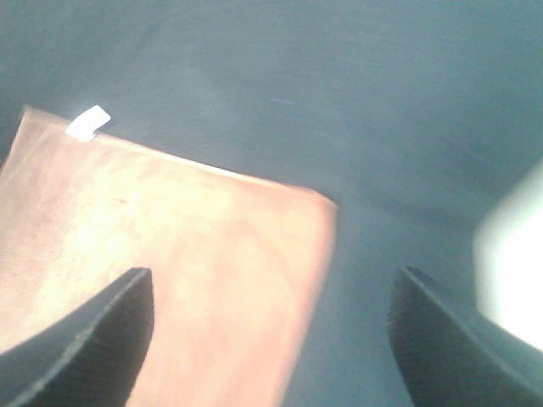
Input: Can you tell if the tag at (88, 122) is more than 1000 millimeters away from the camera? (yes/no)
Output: No
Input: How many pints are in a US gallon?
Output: There are 8 pints in a US gallon.
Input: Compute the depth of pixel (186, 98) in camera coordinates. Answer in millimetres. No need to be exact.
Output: Somewhere near 423 millimeters.
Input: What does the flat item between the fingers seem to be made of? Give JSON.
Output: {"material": "fabric"}
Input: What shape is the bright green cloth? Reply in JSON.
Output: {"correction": "the cloth is peach-orange, not bright green", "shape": "roughly rectangular, with a rounded corner"}
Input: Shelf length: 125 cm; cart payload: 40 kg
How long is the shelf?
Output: 125 cm
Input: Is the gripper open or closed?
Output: It's open.
